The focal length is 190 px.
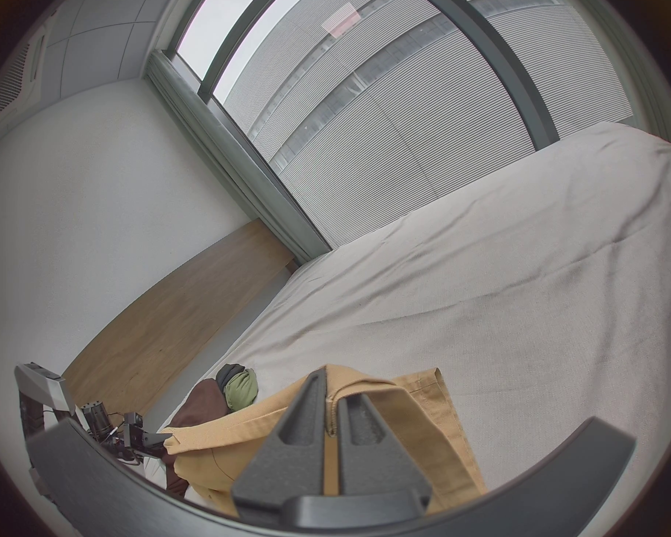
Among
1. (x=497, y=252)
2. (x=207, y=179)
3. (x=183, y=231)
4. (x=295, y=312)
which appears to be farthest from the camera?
(x=207, y=179)

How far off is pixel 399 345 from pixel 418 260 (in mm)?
251

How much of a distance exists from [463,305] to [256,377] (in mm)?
522

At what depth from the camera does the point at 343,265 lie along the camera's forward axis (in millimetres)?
813

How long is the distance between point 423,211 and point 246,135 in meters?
1.278

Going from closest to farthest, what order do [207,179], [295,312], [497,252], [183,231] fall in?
[497,252], [295,312], [183,231], [207,179]

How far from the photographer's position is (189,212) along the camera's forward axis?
992 millimetres

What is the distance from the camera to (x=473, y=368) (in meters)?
0.176

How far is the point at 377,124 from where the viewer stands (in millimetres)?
808

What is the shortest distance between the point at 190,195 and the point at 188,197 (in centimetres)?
2.1

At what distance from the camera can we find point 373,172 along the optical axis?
3.115 ft

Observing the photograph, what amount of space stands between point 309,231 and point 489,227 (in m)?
1.011

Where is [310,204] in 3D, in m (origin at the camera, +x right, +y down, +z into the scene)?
(-0.162, -0.417, 1.197)

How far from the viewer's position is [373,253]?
0.705 m

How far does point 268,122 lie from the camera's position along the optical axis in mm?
1002

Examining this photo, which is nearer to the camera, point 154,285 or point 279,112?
point 154,285

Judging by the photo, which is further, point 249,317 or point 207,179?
point 207,179

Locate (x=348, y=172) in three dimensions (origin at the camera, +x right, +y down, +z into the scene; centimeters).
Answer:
(7.3, -53.8, 100.1)

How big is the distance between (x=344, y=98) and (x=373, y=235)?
0.745 metres

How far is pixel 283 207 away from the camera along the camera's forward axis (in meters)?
1.145

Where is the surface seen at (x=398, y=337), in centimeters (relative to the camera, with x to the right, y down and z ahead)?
(10.5, 11.4, 29.8)

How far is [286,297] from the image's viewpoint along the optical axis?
909 mm
